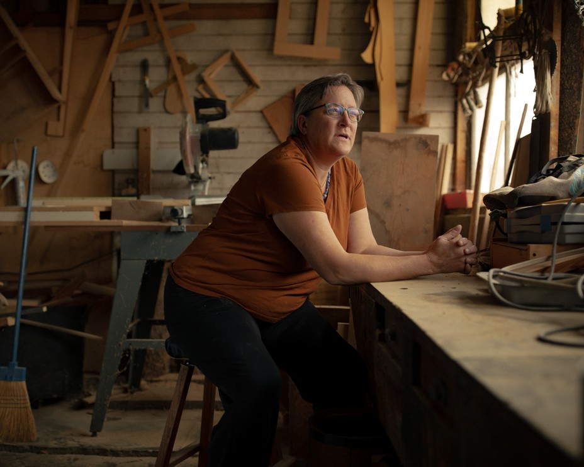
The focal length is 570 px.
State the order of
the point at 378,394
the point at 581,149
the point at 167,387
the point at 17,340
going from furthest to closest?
1. the point at 167,387
2. the point at 17,340
3. the point at 581,149
4. the point at 378,394

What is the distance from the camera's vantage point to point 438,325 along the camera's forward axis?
104cm

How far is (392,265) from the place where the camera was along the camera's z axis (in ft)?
5.73

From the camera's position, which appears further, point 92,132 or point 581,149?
point 92,132

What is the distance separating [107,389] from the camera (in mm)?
3131

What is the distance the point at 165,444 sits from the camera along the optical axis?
7.25 feet

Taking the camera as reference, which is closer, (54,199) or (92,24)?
(54,199)

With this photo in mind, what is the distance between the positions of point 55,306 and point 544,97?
299 centimetres

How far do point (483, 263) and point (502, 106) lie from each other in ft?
6.75

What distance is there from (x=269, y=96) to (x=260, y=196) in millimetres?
2565

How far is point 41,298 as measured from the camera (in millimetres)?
3674

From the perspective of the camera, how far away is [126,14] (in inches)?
163

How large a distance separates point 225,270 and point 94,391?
8.33 feet

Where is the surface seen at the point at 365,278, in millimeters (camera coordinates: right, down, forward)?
(222, 136, 1727)

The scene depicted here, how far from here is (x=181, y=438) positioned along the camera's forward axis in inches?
123

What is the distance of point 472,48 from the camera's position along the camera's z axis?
3.53 meters

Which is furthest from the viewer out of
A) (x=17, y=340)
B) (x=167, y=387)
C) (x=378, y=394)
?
(x=167, y=387)

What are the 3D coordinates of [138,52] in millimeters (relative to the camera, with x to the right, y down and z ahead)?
(-1146, -1353, 4258)

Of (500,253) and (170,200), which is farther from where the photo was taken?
(170,200)

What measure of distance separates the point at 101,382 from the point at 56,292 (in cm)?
87

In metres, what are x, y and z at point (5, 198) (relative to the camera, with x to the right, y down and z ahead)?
(-2.11, -0.26, 4.20)

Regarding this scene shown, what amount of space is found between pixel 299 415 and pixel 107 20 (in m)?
3.25

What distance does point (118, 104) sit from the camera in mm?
4281
